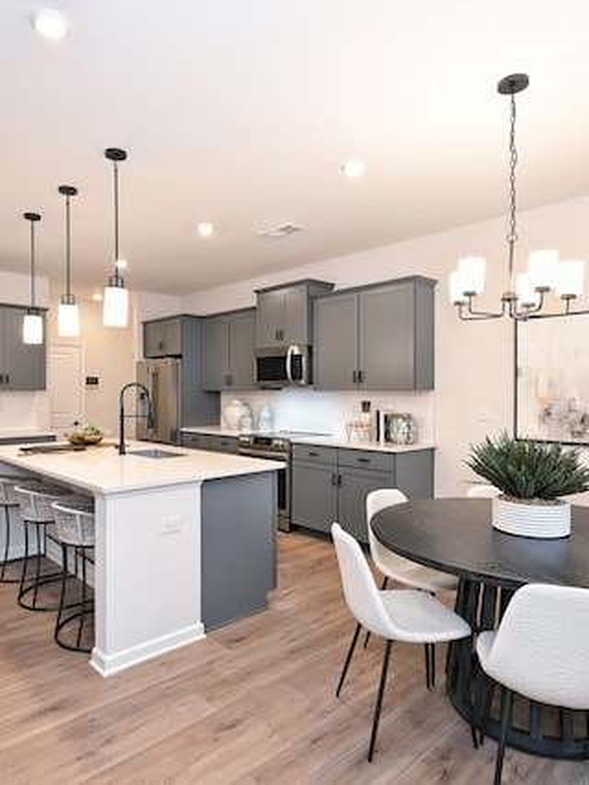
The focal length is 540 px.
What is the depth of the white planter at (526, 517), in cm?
210.0
